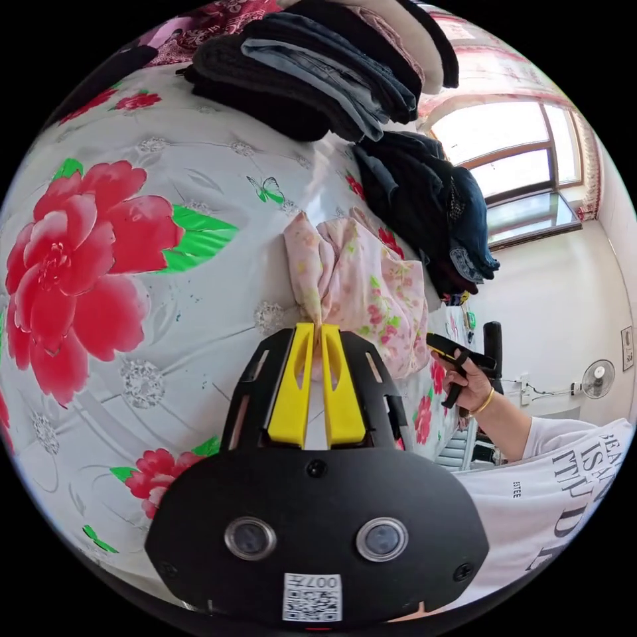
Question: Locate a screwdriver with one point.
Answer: I can't answer that: there isn't a screwdriver in the photo.

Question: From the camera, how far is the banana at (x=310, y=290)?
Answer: I don't see the banana anywhere in the frame.

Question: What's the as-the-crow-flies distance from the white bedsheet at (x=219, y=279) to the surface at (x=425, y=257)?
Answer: I'd say 711mm.

